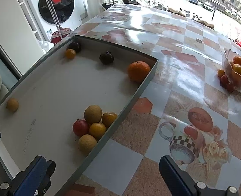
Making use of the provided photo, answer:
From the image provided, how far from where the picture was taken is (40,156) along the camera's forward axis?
0.088 meters

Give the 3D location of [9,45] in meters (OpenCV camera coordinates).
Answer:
(-0.698, -0.387, 0.605)

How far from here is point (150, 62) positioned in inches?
9.25

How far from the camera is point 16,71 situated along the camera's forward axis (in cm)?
74.1

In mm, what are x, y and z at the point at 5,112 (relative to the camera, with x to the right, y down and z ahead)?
(-229, 20, 195)

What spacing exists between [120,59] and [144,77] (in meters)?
0.075

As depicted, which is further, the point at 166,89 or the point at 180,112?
the point at 166,89

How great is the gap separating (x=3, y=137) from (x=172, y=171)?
27.5cm

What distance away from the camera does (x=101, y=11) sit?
1.533 metres

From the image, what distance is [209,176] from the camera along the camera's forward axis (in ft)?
0.467

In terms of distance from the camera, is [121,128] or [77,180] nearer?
[77,180]

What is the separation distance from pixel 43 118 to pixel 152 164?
0.186m

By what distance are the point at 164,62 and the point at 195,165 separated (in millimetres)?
207

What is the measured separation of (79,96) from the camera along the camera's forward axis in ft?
0.727

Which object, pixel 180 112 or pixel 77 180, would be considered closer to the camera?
pixel 77 180

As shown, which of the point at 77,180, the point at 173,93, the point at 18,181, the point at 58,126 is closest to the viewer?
the point at 18,181

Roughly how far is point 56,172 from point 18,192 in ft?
0.382

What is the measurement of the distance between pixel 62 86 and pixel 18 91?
98mm

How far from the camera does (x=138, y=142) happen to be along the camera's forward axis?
0.178m

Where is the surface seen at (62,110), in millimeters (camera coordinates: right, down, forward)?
(-95, 18, 205)

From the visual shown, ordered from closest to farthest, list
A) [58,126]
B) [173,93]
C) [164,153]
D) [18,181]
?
[18,181], [164,153], [58,126], [173,93]

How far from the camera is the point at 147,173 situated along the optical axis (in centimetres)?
15.3

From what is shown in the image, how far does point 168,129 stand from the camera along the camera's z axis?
18.8cm
